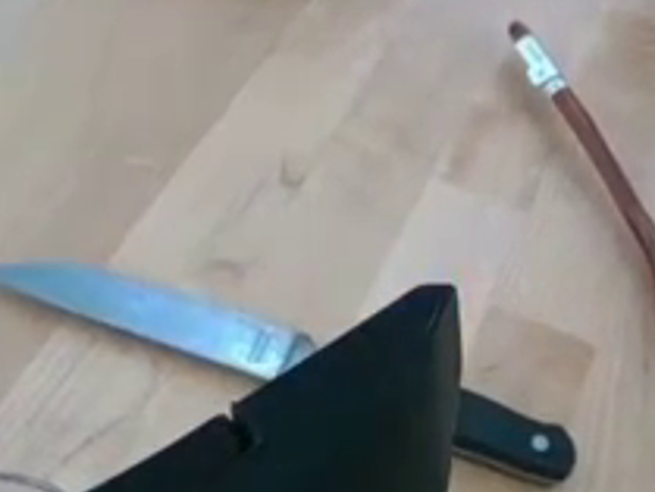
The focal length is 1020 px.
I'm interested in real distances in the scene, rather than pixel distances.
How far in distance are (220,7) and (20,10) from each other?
0.085 m

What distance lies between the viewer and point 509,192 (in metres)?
0.458

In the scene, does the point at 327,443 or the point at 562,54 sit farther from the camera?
the point at 562,54

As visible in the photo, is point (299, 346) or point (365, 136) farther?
point (365, 136)

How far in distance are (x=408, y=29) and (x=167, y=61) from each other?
0.381ft

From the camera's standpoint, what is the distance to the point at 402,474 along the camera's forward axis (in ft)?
0.287

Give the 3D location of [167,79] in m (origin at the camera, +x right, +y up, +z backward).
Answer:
(-0.068, 0.074, -0.472)

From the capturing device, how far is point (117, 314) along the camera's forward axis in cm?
39.9

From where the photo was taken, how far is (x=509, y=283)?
0.430 m

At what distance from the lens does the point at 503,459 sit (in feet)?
1.227

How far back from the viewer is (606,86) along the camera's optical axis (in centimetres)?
50.3

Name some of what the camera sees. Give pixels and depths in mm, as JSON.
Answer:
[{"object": "brown spoon", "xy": [653, 246], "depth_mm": 439}]

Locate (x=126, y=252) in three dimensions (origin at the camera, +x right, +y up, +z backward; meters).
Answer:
(-0.073, -0.001, -0.421)

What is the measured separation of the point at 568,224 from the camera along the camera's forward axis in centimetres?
45.1

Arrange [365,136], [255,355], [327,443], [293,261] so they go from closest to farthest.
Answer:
[327,443] → [255,355] → [293,261] → [365,136]

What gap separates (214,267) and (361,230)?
0.061m

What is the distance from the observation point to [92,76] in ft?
1.537

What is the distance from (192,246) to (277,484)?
0.360 meters
